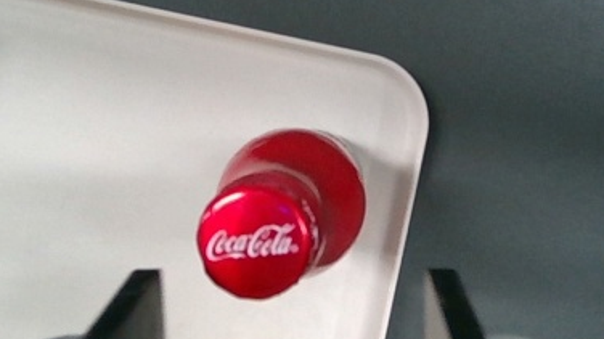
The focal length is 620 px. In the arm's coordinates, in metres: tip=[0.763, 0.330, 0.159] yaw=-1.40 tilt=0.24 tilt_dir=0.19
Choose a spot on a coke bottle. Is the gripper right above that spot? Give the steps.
Coke bottle: at (281, 217)
Spot straight below the gripper: (286, 293)
Offset right in the image ≈ 0.000 m
Offset up in the image ≈ 0.020 m
Image right, in the arm's axes = (cos(yaw), sin(yaw)) = (cos(-1.40), sin(-1.40)) = (0.170, -0.985)
Image up, in the arm's axes = (-sin(yaw), cos(yaw)) = (0.985, 0.170)
Move = offset right × image right + offset up × image up = 0.000 × (0.170, -0.985) + 0.020 × (0.985, 0.170) = (0.020, 0.003) m
Target = tip + move = (0.763, 0.330) + (0.020, 0.003) = (0.783, 0.333) m
Length of the move = √(0.020² + 0.003²) = 0.02022 m
Lined up (within 0.02 m)? 0.02022 ≥ 0.02, so no
